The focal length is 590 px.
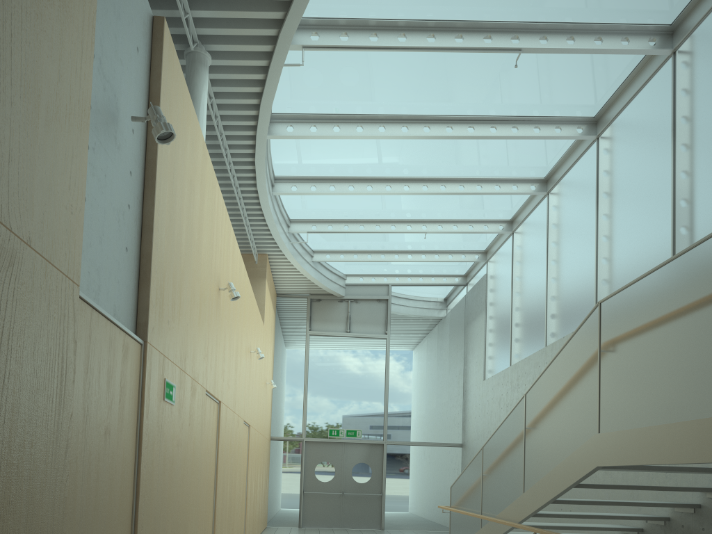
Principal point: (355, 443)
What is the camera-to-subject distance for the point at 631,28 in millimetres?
6250

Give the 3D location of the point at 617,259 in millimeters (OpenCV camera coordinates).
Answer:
(3268, -2305, 7394)

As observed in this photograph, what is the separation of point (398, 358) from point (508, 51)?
8656mm

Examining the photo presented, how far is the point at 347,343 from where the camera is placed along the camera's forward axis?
14.5 m

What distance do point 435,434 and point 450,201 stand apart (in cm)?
579

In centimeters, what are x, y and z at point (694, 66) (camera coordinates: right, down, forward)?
(343, -382, 598)

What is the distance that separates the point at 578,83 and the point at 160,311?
6.26m

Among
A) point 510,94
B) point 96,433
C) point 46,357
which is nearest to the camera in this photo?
point 46,357

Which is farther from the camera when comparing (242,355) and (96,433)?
(242,355)

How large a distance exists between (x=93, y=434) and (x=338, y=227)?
30.6 ft

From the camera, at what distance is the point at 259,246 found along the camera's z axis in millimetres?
11181

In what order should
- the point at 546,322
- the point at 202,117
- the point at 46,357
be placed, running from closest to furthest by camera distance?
the point at 46,357 < the point at 202,117 < the point at 546,322

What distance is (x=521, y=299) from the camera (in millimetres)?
10846

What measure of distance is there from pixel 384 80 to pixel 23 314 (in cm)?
643

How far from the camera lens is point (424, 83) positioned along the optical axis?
23.2 ft

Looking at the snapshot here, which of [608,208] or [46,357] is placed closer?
[46,357]

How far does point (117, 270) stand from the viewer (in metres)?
3.23

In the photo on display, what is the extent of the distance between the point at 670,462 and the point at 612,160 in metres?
5.74

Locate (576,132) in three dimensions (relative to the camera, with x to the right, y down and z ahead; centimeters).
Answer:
(299, -422, 801)

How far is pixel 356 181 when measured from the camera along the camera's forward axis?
9499 millimetres

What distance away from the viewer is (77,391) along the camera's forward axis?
263cm

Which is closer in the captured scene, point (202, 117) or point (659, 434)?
point (659, 434)

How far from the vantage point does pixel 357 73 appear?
6843mm
